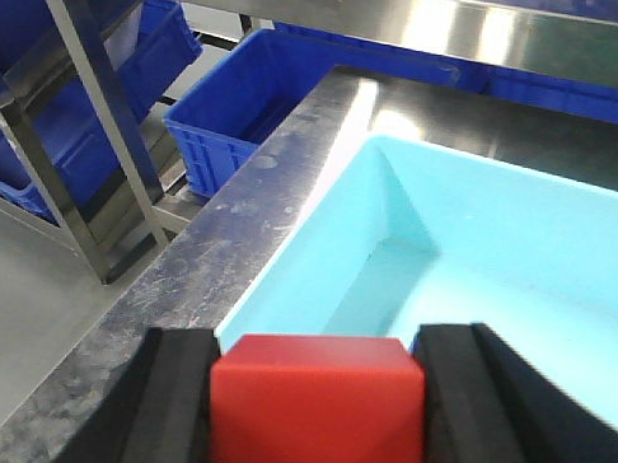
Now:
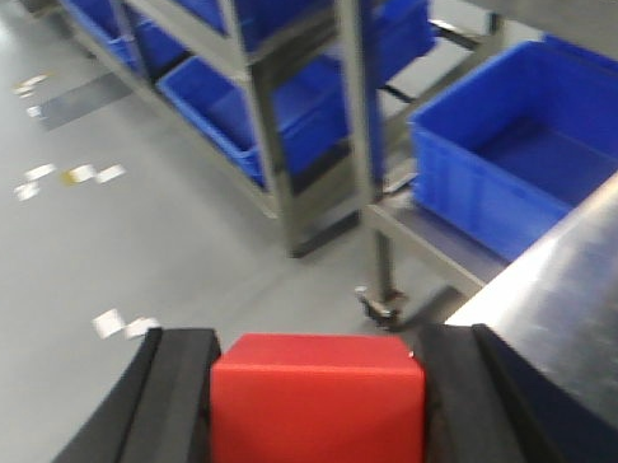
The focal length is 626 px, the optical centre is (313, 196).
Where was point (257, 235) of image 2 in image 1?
[64, 273]
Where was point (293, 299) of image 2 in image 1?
hidden
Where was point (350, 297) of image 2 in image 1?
hidden
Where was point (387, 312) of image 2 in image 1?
hidden
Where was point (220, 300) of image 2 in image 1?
[35, 347]
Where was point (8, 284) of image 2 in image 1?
out of view
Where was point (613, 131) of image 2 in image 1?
hidden
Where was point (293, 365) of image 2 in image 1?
moved
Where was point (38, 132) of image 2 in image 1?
out of view
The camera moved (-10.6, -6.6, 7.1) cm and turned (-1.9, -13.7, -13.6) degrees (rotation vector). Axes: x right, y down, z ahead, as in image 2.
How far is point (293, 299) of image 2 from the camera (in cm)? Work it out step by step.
Same point in image 1: hidden, so can't triangulate
Depth by eye: about 138.8 cm
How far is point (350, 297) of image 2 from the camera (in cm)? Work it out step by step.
Same point in image 1: hidden, so can't triangulate
Depth by eye: about 138.3 cm
